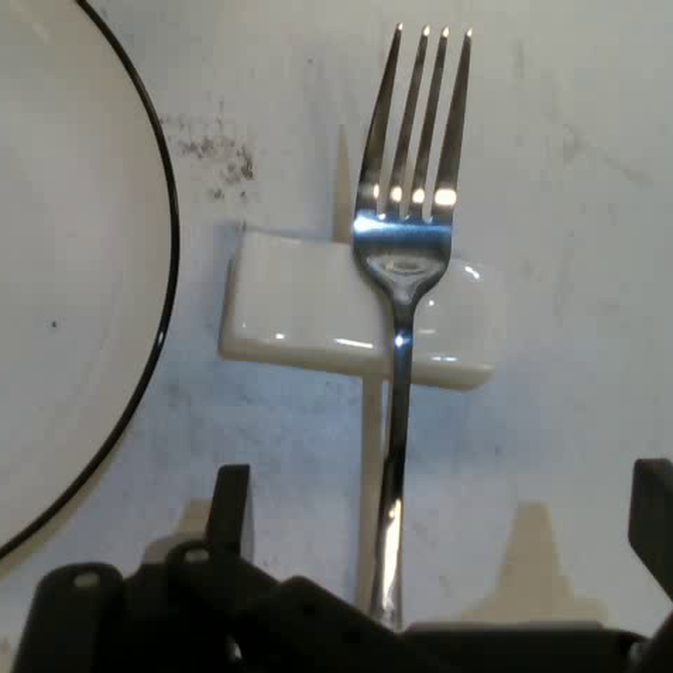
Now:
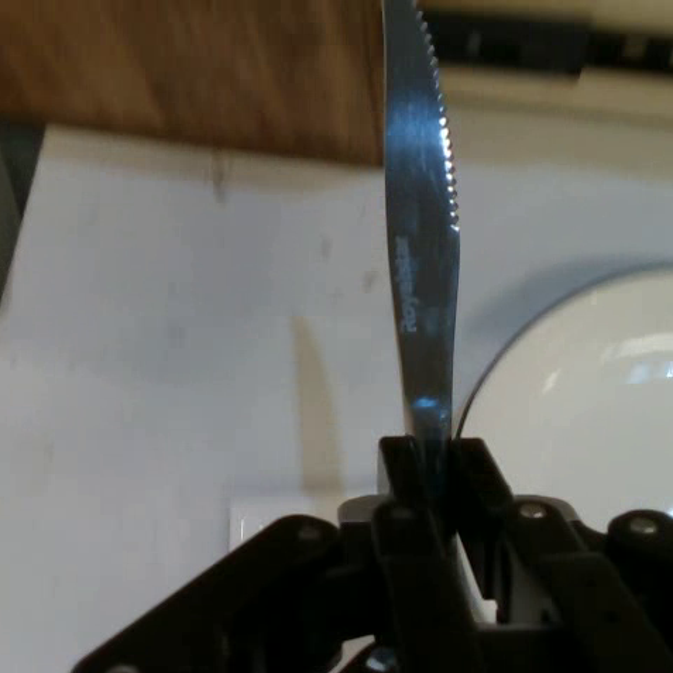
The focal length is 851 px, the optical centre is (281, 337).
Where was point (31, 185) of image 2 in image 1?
out of view
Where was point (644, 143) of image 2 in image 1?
out of view
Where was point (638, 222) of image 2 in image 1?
out of view
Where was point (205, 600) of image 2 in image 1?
on the gripper
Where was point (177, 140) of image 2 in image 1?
out of view
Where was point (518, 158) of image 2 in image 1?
out of view
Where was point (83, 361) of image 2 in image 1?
out of view
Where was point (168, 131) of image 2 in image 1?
out of view
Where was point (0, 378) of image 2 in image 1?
out of view
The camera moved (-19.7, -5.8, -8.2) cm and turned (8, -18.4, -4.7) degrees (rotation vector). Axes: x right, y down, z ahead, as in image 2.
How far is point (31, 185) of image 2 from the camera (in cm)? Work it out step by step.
Same point in image 1: out of view, so can't triangulate
Estimated depth: about 45.0 cm
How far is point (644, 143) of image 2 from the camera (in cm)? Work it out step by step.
Same point in image 1: out of view, so can't triangulate
Estimated depth: about 39.3 cm
